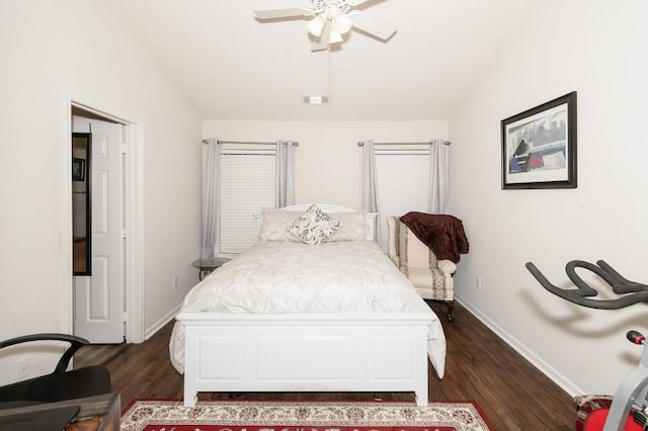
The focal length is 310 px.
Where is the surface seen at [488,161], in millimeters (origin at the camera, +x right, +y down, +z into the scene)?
(1712, -564, 3191)

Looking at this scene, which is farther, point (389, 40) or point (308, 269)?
point (389, 40)

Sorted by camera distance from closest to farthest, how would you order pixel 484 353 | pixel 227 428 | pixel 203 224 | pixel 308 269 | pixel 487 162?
pixel 227 428 < pixel 308 269 < pixel 484 353 < pixel 487 162 < pixel 203 224

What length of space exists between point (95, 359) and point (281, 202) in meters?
2.54

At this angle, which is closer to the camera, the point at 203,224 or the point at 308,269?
the point at 308,269

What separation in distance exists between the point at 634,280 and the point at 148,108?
3.88m

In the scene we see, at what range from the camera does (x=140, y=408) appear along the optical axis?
194cm

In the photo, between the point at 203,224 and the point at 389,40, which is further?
the point at 203,224

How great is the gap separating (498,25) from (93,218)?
13.2ft

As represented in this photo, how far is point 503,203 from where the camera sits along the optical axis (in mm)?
2914

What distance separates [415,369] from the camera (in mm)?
1947

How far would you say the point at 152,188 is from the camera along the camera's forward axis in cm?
302

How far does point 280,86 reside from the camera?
11.7 ft

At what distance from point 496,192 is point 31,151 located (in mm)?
3640

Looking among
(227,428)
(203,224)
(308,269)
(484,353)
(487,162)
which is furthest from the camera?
(203,224)

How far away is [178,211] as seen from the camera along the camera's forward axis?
3.60 m

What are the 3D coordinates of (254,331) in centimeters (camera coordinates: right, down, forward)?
(-44, 73, 194)

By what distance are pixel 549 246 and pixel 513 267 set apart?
486 millimetres

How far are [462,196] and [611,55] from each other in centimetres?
213

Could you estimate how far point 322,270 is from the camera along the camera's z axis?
2180 millimetres

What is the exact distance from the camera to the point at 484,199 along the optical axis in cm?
327

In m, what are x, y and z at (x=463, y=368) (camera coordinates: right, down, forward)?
(1.08, 1.19, 2.38)

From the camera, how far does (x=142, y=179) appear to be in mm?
2824
